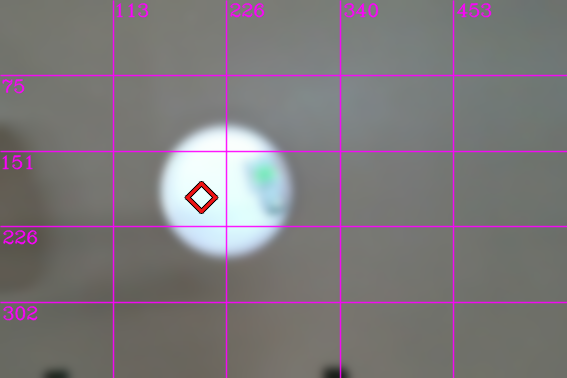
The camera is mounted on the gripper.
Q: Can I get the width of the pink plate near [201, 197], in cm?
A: 18.6 cm
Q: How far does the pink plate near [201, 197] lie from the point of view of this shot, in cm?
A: 62.3 cm
